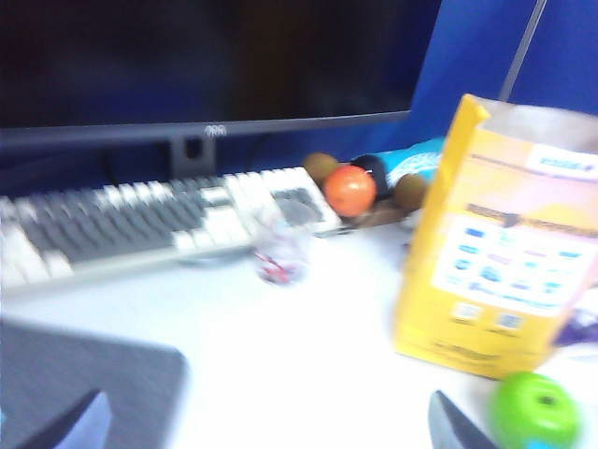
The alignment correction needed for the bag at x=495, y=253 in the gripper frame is 17.6 cm right and 12.8 cm down.
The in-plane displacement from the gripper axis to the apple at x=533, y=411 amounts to 20.8 cm right and 24.7 cm down.
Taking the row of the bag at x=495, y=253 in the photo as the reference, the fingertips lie below it.
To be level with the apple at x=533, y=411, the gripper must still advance 18.8 cm.
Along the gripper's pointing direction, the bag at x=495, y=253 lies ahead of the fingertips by 25.9 cm.
